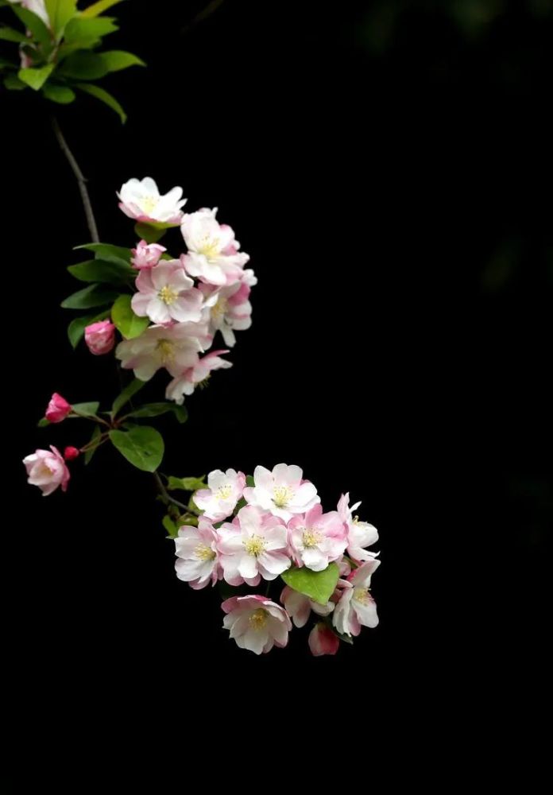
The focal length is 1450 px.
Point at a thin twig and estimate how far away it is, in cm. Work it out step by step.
Position in the image: (79, 180)
Edges: (53, 116), (99, 240)
Size in pixels = √((99 - 53)² + (240 - 116)²) = 132 px
True size ≈ 8.2 cm
Depth = focal length · true size / size in pixels = 1450 · 8.2 / 132 = 90.1 cm
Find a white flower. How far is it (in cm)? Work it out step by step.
Position in the image: (282, 491)
Edges: (245, 488), (320, 500)
Size in pixels = √((320 - 245)² + (500 - 488)²) = 76 px
True size ≈ 3.9 cm
Depth = focal length · true size / size in pixels = 1450 · 3.9 / 76 = 74.4 cm
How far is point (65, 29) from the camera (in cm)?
93.4
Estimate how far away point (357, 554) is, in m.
0.742
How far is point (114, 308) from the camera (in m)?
0.808
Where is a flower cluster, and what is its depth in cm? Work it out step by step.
Position in the image: (180, 292)
Edges: (180, 188), (180, 403)
Size in pixels = 403 - 188 = 215 px
True size ≈ 12.2 cm
Depth = focal length · true size / size in pixels = 1450 · 12.2 / 215 = 82.3 cm
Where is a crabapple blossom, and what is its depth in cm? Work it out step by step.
Position in the image: (163, 349)
Edges: (121, 361), (209, 336)
Size in pixels = √((209 - 121)² + (361 - 336)²) = 91 px
True size ≈ 5.2 cm
Depth = focal length · true size / size in pixels = 1450 · 5.2 / 91 = 82.9 cm
